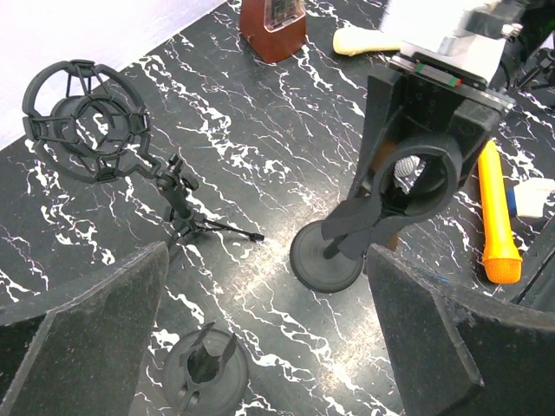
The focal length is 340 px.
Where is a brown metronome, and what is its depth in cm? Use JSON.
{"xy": [272, 25], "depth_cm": 56.7}
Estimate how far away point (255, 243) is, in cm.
51.8
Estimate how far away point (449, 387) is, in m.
0.082
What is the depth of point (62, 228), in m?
0.510
